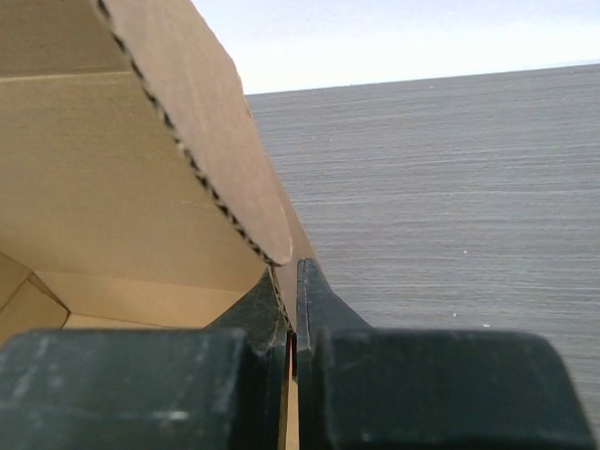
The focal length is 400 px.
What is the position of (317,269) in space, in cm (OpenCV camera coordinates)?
(0.6, 1.4, 12.9)

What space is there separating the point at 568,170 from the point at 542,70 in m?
0.17

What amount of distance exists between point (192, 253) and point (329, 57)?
40.5 cm

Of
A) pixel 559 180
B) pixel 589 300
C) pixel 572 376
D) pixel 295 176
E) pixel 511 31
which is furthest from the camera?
pixel 511 31

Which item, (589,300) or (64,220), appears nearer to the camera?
(64,220)

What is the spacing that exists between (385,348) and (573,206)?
36.3 centimetres

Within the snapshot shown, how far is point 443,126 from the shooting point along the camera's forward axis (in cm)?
42.1

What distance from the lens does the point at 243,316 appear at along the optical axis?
3.48 inches

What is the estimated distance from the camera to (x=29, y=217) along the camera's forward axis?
23.1 cm

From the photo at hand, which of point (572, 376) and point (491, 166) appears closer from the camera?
point (572, 376)

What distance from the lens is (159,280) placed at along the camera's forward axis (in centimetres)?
27.2

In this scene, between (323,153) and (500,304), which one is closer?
(500,304)

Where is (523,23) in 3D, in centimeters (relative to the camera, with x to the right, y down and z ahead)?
(26.6, -23.9, 45.9)

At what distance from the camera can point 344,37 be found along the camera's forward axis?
506mm

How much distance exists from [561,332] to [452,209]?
0.13m

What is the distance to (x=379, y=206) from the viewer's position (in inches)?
14.42

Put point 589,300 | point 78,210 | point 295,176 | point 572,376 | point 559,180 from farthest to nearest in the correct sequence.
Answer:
1. point 295,176
2. point 559,180
3. point 589,300
4. point 572,376
5. point 78,210

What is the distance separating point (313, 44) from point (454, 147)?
9.71 inches

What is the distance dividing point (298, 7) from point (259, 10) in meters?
0.05

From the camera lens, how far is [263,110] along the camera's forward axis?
51.5cm

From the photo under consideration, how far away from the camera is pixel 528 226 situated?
32.0 cm

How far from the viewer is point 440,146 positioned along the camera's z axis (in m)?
0.40

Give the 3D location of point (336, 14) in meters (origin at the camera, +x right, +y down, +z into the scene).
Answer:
(0.046, -0.263, 0.486)
